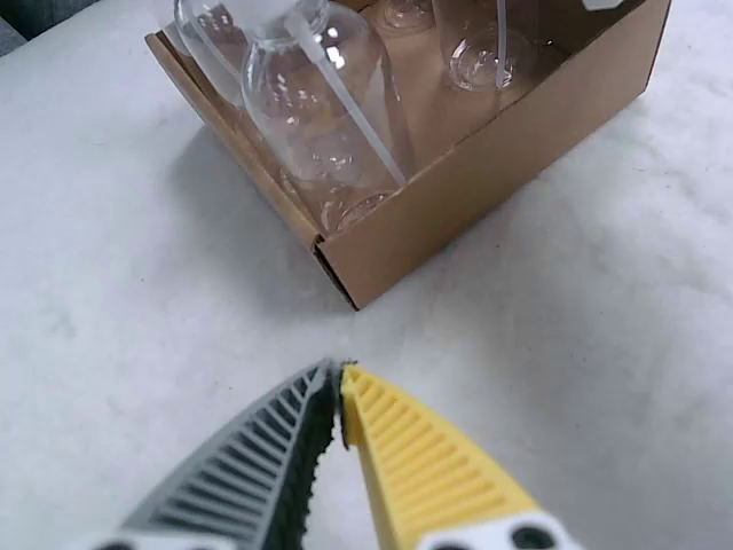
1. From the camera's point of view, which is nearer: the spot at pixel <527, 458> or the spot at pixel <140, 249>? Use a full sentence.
Looking at the spot at pixel <527, 458> and the spot at pixel <140, 249>, what sits nearer the lens is the spot at pixel <527, 458>.
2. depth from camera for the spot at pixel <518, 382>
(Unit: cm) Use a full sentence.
Relative to the camera, the spot at pixel <518, 382> sits at a depth of 17.9 centimetres.
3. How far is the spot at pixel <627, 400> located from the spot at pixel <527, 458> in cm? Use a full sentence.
The distance of the spot at pixel <627, 400> from the spot at pixel <527, 458> is about 3.7 centimetres.
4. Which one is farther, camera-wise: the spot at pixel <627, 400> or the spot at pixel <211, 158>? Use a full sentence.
Of the two, the spot at pixel <627, 400> and the spot at pixel <211, 158>, the farther is the spot at pixel <211, 158>.
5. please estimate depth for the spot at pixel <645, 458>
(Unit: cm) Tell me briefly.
The depth of the spot at pixel <645, 458> is 15.7 centimetres.
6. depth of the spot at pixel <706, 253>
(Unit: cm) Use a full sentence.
The distance from the camera to the spot at pixel <706, 253> is 18.1 centimetres.
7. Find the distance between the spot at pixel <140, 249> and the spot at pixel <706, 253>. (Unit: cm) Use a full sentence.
In the real scene, the spot at pixel <140, 249> and the spot at pixel <706, 253> are separated by 25.7 centimetres, point to point.
